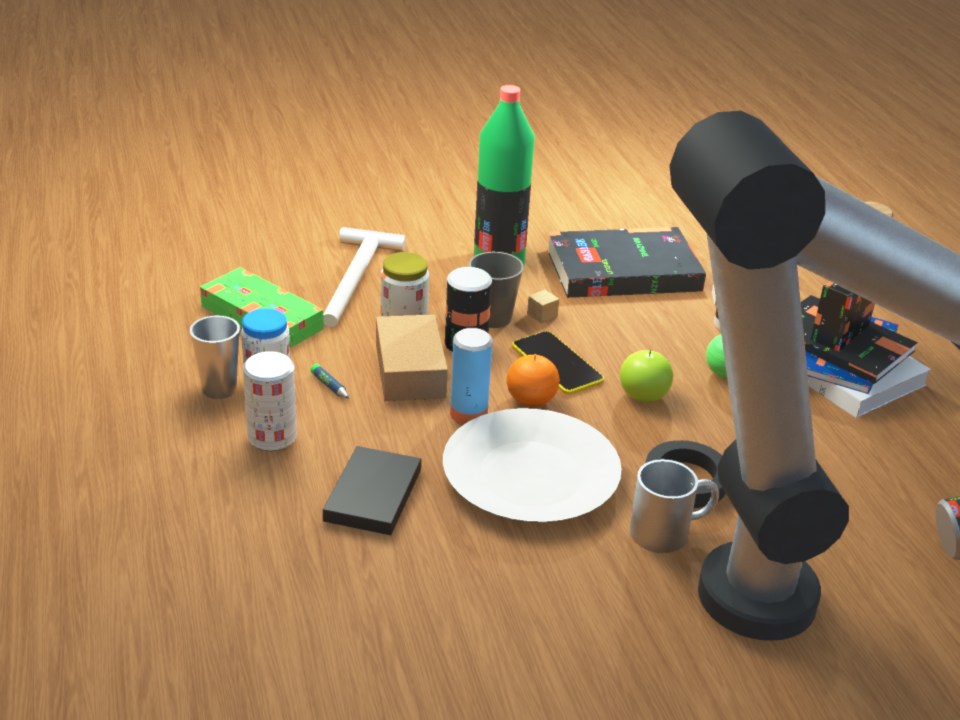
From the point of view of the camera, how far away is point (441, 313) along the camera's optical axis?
202.0 cm

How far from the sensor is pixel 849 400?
6.043 ft

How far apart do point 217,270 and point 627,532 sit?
864 millimetres

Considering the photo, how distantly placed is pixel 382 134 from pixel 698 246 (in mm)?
710

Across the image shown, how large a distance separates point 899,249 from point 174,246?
4.276ft

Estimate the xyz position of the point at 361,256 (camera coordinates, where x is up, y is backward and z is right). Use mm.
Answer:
(171, -2105, -196)

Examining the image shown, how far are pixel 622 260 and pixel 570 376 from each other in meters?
0.322

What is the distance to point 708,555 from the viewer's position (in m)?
1.537

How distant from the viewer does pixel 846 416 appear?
184.3cm

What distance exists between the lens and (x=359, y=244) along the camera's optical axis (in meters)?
2.179

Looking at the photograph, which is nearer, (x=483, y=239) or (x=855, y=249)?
(x=855, y=249)

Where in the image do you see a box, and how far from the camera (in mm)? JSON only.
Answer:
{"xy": [411, 358], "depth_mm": 1821}

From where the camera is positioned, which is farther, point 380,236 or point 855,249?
point 380,236

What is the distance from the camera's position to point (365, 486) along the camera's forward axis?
1631mm

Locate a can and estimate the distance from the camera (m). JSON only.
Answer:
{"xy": [470, 375], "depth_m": 1.726}

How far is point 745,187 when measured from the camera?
3.673 feet

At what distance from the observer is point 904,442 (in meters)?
1.798

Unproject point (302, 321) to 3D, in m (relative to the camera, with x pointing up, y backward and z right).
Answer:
(0.058, -1.916, -0.267)

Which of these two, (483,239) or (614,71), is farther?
(614,71)
